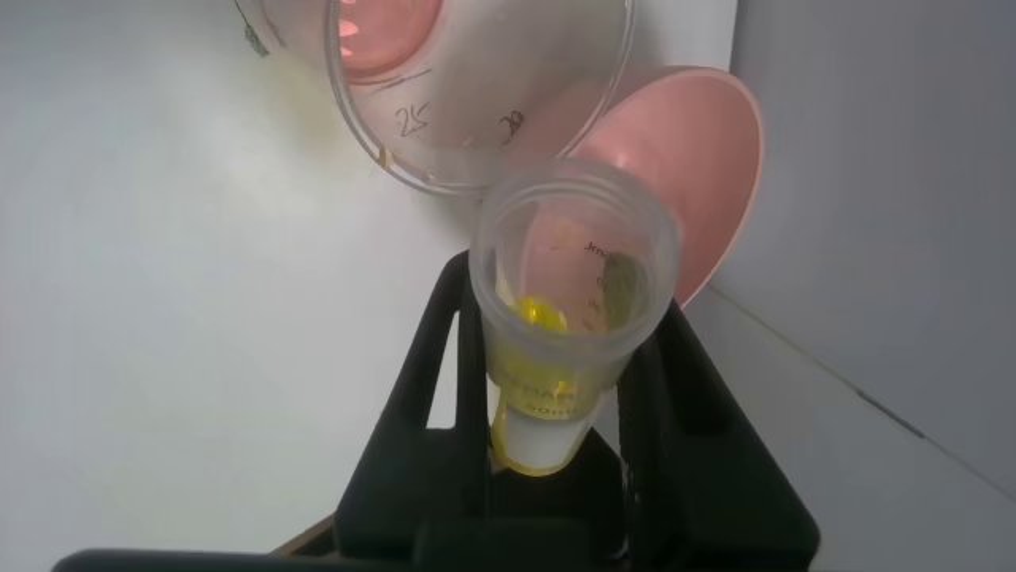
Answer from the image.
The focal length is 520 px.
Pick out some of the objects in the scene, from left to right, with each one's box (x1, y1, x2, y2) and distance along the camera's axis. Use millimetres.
clear plastic container: [322, 0, 633, 195], 232 mm
pink bowl: [340, 0, 441, 79], 201 mm
pink bowl: [575, 68, 764, 305], 272 mm

